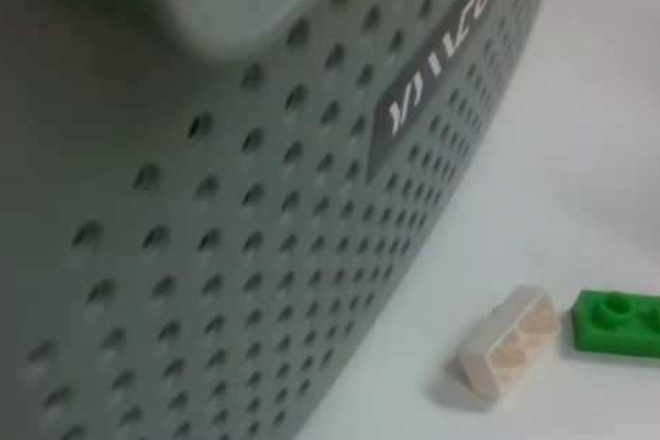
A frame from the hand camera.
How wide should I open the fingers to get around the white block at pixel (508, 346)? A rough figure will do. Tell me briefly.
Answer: Something like 2 centimetres.
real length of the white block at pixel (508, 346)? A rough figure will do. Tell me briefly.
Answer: Looks like 3 centimetres.
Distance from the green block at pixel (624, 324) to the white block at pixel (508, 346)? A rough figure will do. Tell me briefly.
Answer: Close to 4 centimetres.
